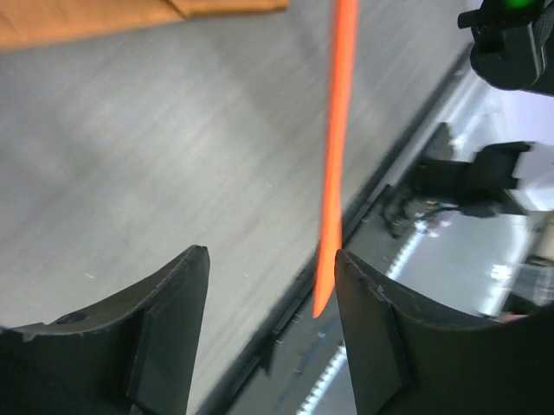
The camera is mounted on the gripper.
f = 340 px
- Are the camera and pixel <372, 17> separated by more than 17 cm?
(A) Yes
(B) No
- (A)
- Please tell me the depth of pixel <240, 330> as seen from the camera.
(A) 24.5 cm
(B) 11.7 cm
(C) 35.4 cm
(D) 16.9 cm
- (C)
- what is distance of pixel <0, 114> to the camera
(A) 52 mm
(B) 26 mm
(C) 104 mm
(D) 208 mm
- (D)
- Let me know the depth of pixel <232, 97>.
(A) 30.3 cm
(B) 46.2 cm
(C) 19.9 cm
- (A)
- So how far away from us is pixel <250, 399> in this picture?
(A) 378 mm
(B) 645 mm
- (A)
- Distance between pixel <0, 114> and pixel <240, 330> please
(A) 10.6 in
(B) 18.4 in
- (A)
